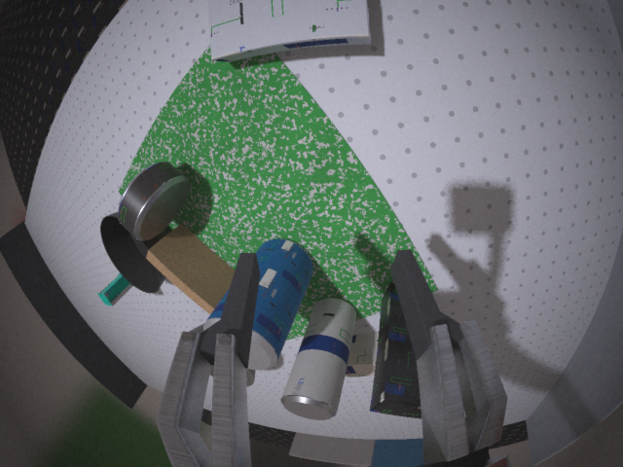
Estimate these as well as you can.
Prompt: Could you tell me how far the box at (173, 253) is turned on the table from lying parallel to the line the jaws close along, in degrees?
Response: 40 degrees

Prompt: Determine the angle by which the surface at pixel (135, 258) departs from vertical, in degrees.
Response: 12 degrees

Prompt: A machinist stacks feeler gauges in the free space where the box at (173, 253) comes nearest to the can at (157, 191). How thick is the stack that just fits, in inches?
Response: 0.3 in

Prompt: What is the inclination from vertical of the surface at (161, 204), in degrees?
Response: 0 degrees

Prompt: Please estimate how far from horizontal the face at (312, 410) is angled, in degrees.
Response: 1 degree

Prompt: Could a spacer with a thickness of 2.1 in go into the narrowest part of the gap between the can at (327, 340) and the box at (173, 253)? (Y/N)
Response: Y

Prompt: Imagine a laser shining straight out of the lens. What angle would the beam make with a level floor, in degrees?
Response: 56 degrees

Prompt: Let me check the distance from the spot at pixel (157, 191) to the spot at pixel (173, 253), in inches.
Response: 3.6 in

